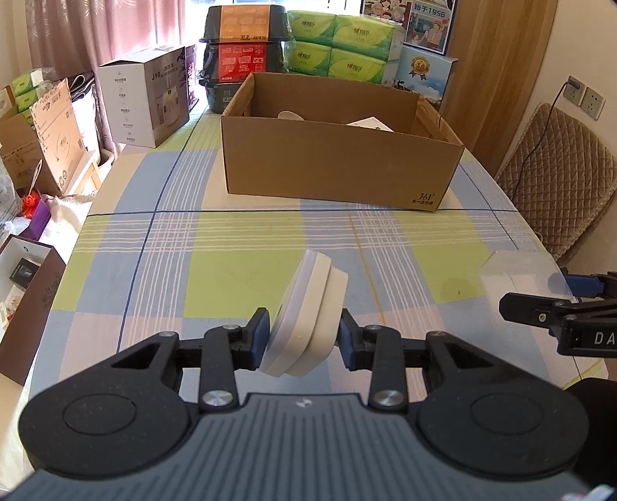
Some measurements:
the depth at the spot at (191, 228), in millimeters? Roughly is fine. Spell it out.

three hundred sixty-nine millimetres

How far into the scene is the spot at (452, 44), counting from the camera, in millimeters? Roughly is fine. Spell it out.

five hundred ninety-nine millimetres

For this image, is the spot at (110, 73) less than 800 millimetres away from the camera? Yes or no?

yes

